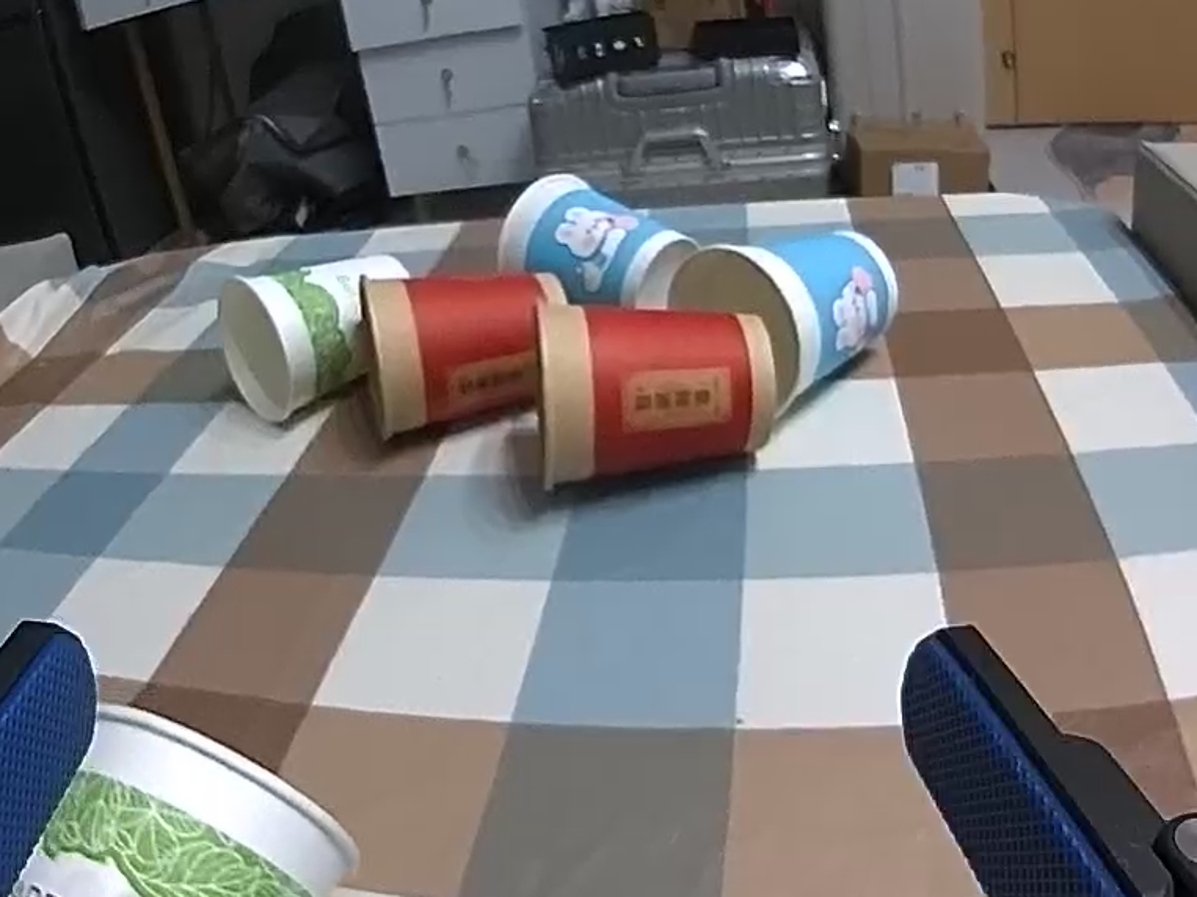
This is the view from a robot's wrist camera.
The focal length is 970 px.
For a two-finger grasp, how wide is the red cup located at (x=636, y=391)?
To grasp the red cup located at (x=636, y=391), the gripper must open about 5.4 cm.
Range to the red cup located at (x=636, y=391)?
The red cup located at (x=636, y=391) sits 32.2 cm from the camera.
